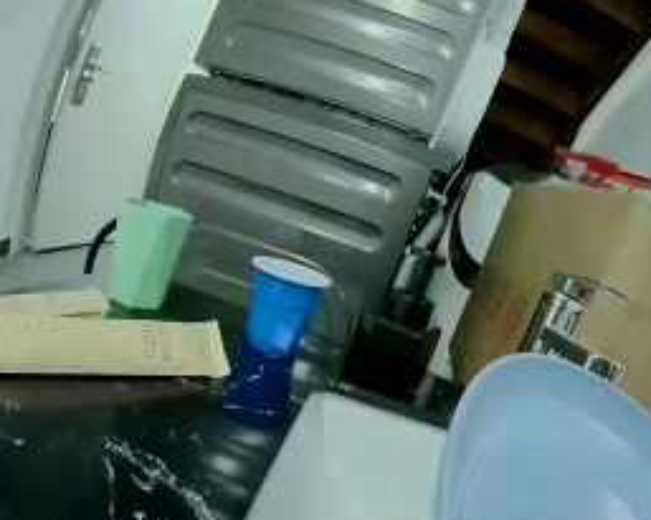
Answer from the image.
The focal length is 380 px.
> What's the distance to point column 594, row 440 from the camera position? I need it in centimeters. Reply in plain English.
Point column 594, row 440 sits about 14.0 centimetres away.
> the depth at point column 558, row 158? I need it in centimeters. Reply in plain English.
Roughly 70.8 centimetres.
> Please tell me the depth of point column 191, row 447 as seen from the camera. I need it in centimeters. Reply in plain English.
It's about 19.8 centimetres away.
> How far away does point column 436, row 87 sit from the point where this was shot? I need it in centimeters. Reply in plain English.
About 63.8 centimetres.
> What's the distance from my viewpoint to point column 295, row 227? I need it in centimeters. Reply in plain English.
Maybe 70.5 centimetres.
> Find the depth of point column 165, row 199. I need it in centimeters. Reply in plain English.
74.7 centimetres.
